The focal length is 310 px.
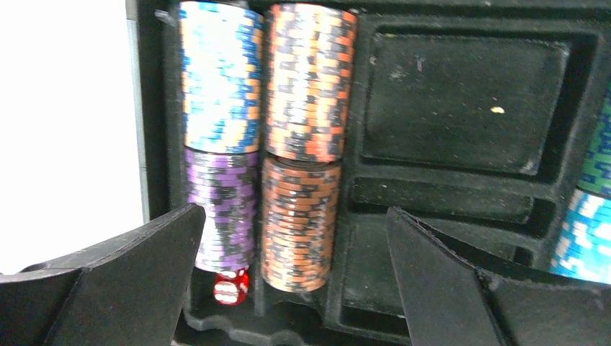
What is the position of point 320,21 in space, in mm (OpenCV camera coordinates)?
(7, -64, 129)

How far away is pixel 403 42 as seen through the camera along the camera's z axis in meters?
0.159

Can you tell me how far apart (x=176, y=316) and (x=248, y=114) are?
9.5cm

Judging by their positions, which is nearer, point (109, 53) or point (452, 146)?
point (452, 146)

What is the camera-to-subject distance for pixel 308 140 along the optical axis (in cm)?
14.3

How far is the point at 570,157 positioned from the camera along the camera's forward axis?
142 mm

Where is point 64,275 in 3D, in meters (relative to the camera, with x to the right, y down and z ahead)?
(-0.051, 0.021, 0.066)

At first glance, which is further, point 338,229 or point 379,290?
point 379,290

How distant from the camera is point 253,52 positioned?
0.483ft

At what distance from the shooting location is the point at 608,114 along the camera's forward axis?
13.1cm

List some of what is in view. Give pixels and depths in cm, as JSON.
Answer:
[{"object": "red die", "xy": [230, 287], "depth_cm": 20.0}, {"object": "foam tray", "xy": [461, 101], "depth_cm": 16.0}]

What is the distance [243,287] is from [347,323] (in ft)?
0.229

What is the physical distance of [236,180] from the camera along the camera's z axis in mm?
162

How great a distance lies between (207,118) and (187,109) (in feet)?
0.039

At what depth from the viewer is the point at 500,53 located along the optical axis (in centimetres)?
15.1

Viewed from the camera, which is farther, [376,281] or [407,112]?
[376,281]

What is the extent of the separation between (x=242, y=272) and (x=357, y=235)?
78 millimetres

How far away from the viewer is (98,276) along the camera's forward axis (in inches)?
2.96
